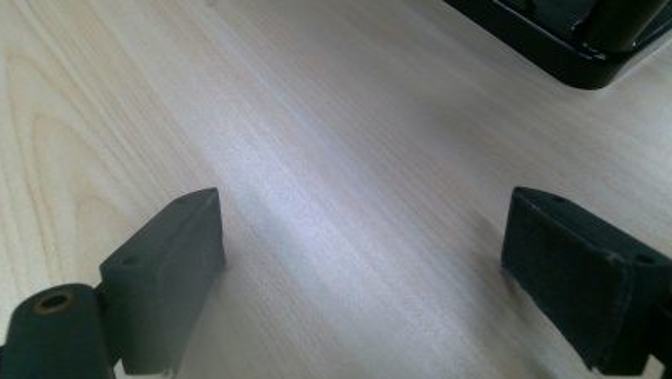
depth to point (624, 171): 0.12 m.
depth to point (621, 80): 0.13 m.
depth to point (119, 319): 0.06 m.
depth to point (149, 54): 0.14 m.
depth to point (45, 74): 0.14 m.
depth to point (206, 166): 0.12 m.
